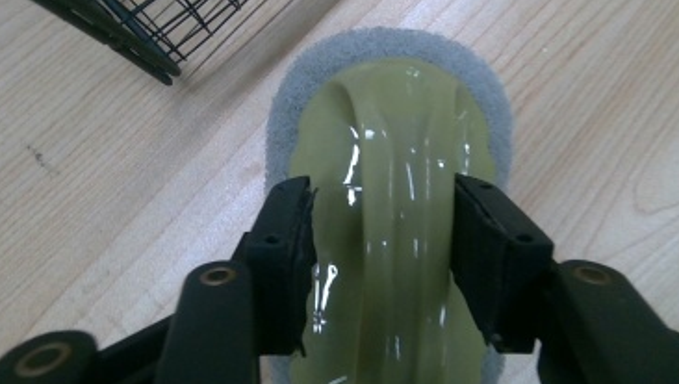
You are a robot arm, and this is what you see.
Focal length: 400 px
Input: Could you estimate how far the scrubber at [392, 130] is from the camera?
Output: 9.1 centimeters.
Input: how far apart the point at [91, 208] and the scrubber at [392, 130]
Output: About 12.1 centimeters.
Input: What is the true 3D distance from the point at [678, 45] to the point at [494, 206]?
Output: About 12.7 centimeters apart.
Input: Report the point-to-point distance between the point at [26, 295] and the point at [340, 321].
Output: About 12.7 centimeters apart.
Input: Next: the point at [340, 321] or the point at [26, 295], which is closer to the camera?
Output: It looks like the point at [340, 321] is nearer.
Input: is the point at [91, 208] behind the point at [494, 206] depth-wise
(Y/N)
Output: Y.
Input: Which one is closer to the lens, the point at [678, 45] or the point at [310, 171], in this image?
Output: the point at [310, 171]
